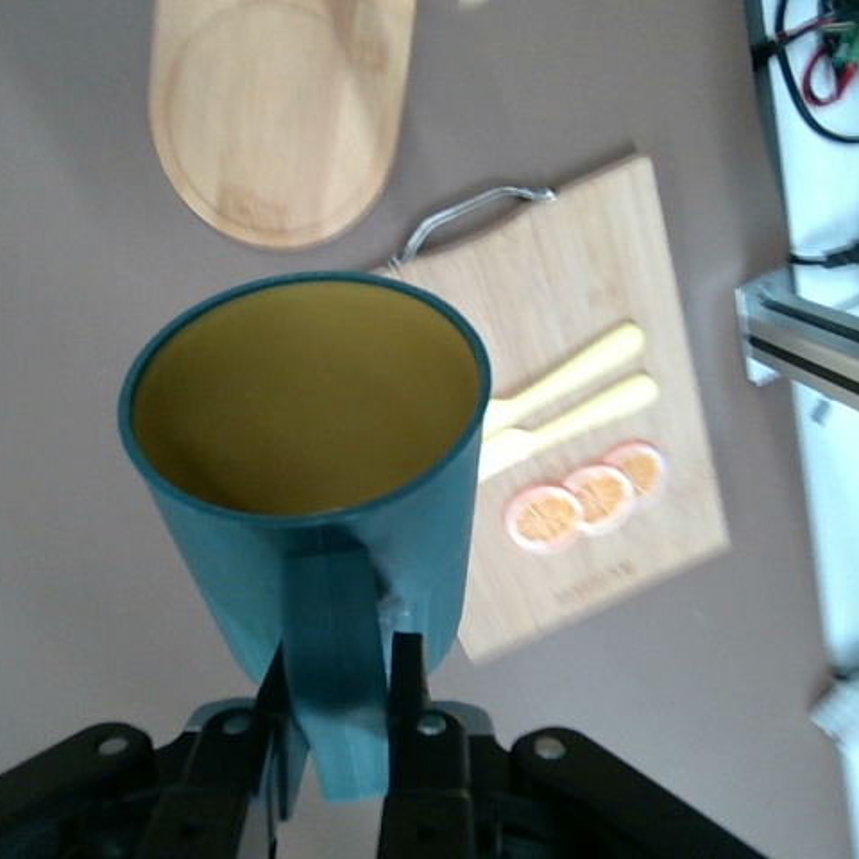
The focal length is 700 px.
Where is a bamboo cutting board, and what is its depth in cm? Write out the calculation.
Pixel: (274, 93)
Opposite edges: (151, 124), (399, 124)
Size in the image = 399 − 151 = 248 px
Real size ≈ 13.9 cm
Depth = focal length × real size / size in the image = 700 × 13.9 / 248 = 39.2 cm
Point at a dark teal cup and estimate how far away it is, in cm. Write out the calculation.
Pixel: (303, 416)
Opposite edges: (246, 286), (441, 659)
Size in the image = √((441 − 246)² + (659 − 286)²) = 421 px
Real size ≈ 11.6 cm
Depth = focal length × real size / size in the image = 700 × 11.6 / 421 = 19.3 cm
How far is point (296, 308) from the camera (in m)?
0.19
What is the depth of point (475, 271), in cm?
44.0
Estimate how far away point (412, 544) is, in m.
0.15
